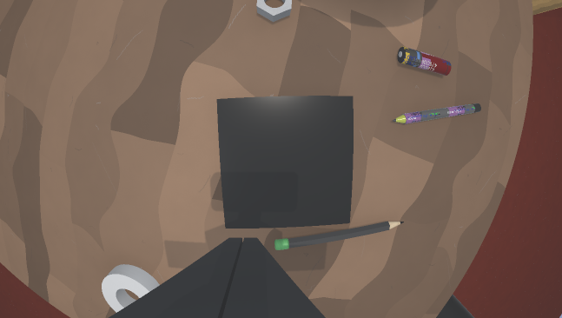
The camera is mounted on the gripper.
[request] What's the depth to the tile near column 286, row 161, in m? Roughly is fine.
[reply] Approximately 0.19 metres.
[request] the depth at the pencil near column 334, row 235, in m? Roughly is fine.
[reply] Approximately 0.20 metres.
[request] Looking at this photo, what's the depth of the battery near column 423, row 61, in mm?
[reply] Estimated at 175 millimetres.
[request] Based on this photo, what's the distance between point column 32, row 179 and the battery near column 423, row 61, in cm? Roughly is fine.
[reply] Around 41 centimetres, point to point.
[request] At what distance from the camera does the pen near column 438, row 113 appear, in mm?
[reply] It's about 189 millimetres away.
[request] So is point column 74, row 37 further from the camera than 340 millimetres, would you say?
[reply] no
